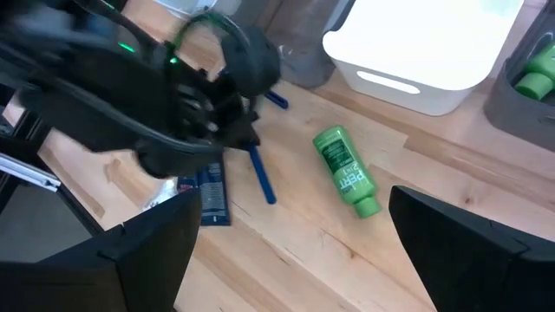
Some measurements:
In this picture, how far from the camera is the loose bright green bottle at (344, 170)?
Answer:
28.6 centimetres
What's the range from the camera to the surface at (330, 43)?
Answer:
26.6 centimetres
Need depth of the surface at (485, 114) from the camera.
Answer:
27.5 centimetres
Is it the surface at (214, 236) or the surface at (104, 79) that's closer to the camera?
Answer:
the surface at (104, 79)
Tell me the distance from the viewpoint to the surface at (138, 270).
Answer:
6.6 centimetres
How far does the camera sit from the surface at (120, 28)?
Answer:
16.7 centimetres
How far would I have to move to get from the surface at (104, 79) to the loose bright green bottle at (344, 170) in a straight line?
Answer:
21.8 centimetres
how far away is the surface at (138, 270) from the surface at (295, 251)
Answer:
26.6 centimetres
